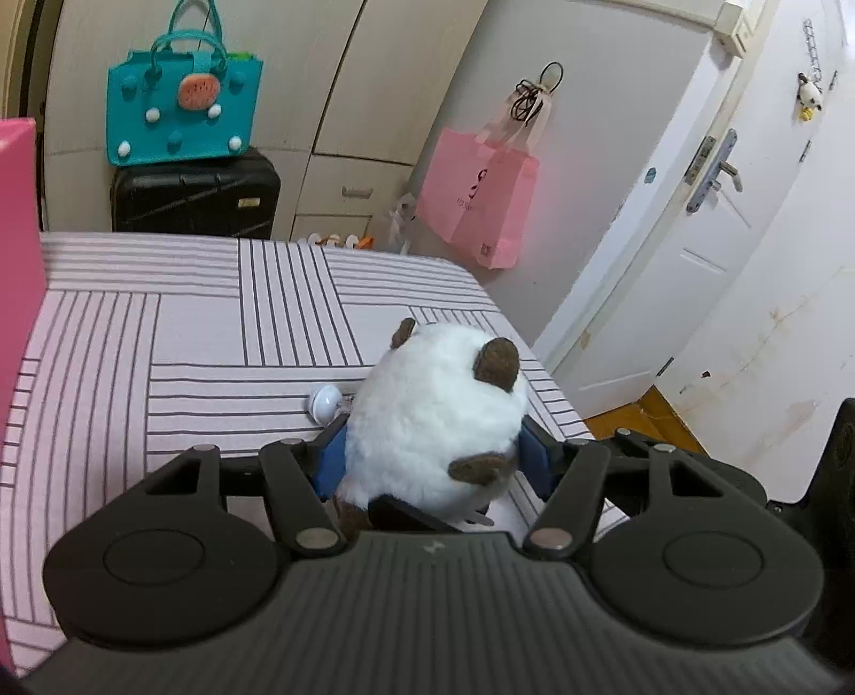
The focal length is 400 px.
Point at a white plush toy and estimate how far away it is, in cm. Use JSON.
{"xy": [434, 423], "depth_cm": 11.7}
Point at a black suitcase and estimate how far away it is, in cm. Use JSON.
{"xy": [227, 196], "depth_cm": 64.9}
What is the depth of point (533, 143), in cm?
78.6
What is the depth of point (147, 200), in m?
0.546
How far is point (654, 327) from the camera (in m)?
1.053
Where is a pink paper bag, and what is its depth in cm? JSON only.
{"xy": [479, 182], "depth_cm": 85.1}
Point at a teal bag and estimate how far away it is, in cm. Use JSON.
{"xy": [173, 107], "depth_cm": 50.2}
